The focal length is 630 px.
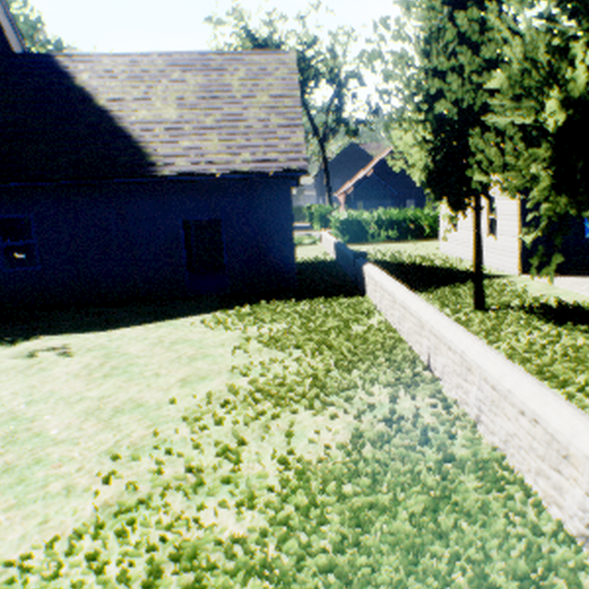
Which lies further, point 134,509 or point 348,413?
point 348,413

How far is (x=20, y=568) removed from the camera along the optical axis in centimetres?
476

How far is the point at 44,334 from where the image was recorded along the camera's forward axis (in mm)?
14145

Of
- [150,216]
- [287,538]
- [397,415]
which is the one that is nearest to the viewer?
[287,538]

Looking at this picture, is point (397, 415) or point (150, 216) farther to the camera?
point (150, 216)

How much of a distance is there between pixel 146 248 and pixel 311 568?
1536cm

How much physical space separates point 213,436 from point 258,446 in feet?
2.17

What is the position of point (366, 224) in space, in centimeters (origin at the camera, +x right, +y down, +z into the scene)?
(445, -411, 3730)

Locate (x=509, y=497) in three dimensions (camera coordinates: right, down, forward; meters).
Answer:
(1.78, 1.67, 4.93)

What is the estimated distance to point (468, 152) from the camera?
41.5 ft

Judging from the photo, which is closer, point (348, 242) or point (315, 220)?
point (348, 242)

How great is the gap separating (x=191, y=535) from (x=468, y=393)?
11.3 ft

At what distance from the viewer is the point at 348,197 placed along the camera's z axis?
63954 millimetres

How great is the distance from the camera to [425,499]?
5.08 metres

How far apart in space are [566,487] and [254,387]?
5158 mm

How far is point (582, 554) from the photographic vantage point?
4011 mm

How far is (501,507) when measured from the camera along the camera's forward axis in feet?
15.9

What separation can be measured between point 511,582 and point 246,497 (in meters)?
2.36

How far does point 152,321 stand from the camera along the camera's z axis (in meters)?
15.0

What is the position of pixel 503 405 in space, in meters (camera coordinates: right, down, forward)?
(1.98, 1.05, 5.67)

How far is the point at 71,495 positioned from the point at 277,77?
1816 cm

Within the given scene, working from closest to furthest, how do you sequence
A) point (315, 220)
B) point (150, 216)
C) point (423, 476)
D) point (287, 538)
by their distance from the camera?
1. point (287, 538)
2. point (423, 476)
3. point (150, 216)
4. point (315, 220)

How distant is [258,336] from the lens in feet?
40.0
